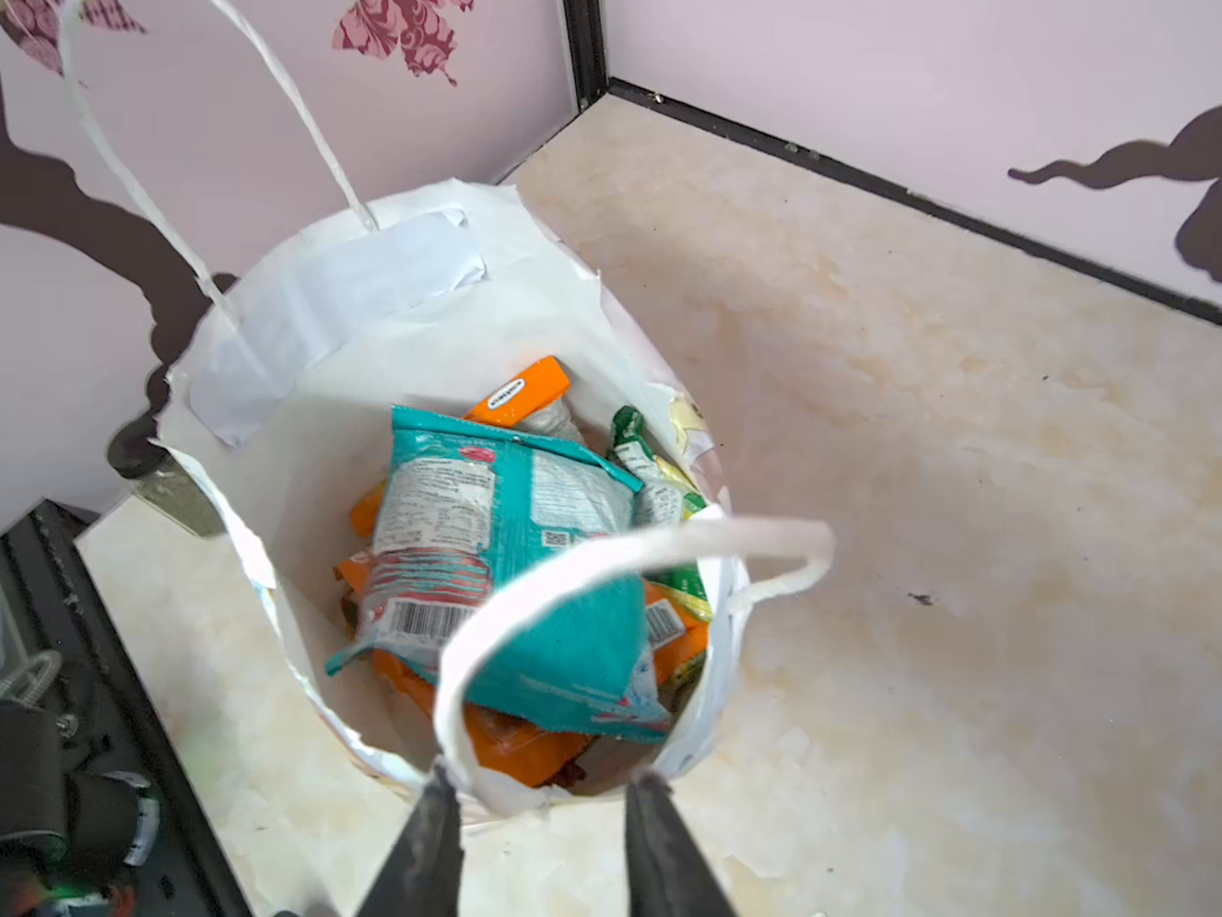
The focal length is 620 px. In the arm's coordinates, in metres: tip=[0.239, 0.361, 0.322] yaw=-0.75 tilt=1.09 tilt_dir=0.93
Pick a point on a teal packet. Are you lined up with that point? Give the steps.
Teal packet: at (502, 544)
Where the gripper would land if lowered straight down: (648, 889)
Offset right in the image ≈ -0.037 m
Offset up in the image ≈ 0.106 m
Image right, in the arm's axes = (cos(yaw), sin(yaw)) = (cos(-0.75), sin(-0.75)) = (0.732, -0.682)
Image up, in the arm's axes = (-sin(yaw), cos(yaw)) = (0.682, 0.732)
Move = offset right × image right + offset up × image up = -0.037 × (0.732, -0.682) + 0.106 × (0.682, 0.732) = (0.045, 0.103) m
New position = tip + move = (0.239, 0.361) + (0.045, 0.103) = (0.284, 0.464) m
Distance to move = √(0.045² + 0.103²) = 0.112 m
Lined up (within 0.02 m)? 0.112 ≥ 0.02, so no
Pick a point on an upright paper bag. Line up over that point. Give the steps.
Upright paper bag: at (350, 313)
Where the gripper would land if lowered straight down: (648, 889)
Offset right in the image ≈ -0.103 m
Offset up in the image ≈ 0.206 m
Image right, in the arm's axes = (cos(yaw), sin(yaw)) = (cos(-0.75), sin(-0.75)) = (0.732, -0.682)
Image up, in the arm's axes = (-sin(yaw), cos(yaw)) = (0.682, 0.732)
Move = offset right × image right + offset up × image up = -0.103 × (0.732, -0.682) + 0.206 × (0.682, 0.732) = (0.065, 0.221) m
New position = tip + move = (0.239, 0.361) + (0.065, 0.221) = (0.304, 0.582) m
Distance to move = √(0.065² + 0.221²) = 0.230 m
Already lined up (within 0.02 m)? 0.230 ≥ 0.02, so no
